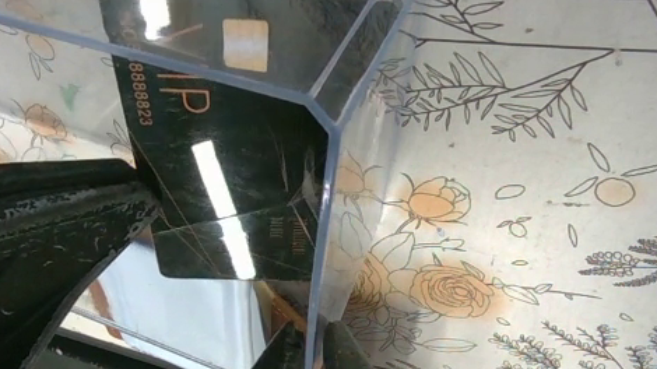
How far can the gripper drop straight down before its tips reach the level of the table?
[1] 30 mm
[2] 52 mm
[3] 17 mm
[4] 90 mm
[2]
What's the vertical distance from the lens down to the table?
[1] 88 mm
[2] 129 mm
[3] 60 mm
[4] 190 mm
[2]
